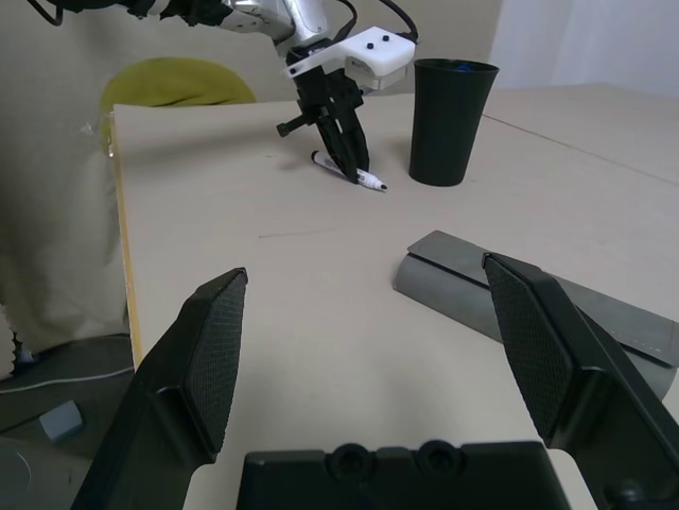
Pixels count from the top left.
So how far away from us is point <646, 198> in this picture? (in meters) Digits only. 0.443
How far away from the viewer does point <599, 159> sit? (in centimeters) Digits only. 53.7
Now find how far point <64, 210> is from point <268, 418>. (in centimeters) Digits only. 100.3
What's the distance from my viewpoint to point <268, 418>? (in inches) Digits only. 7.7
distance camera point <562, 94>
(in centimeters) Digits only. 87.2
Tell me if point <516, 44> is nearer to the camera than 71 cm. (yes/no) No.
